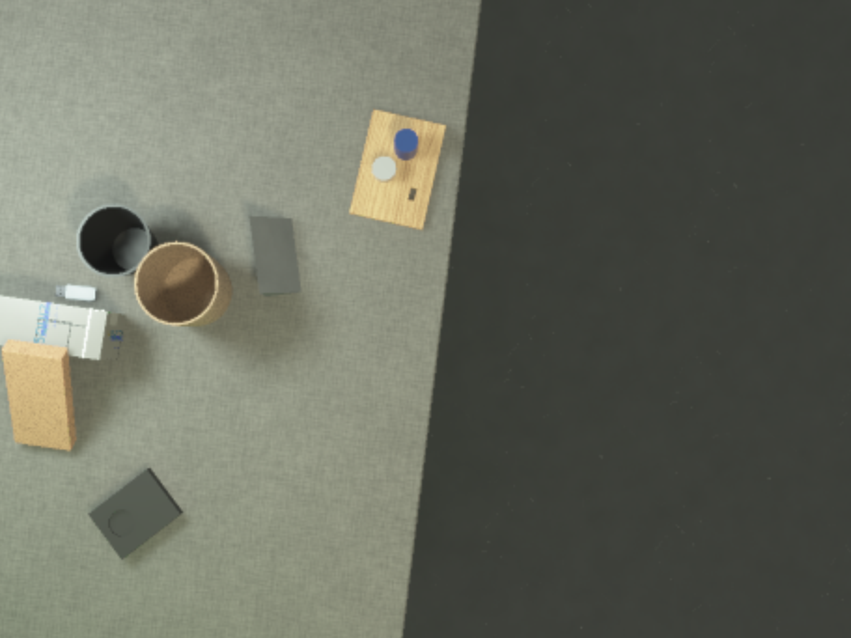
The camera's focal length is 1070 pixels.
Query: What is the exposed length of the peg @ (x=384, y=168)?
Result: 20 mm
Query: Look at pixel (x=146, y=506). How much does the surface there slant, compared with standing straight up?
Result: 90 deg
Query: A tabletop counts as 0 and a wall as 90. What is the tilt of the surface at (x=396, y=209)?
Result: 0 deg
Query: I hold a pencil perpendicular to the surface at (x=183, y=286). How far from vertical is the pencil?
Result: 0 deg
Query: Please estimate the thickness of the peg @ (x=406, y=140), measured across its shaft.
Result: 26 mm
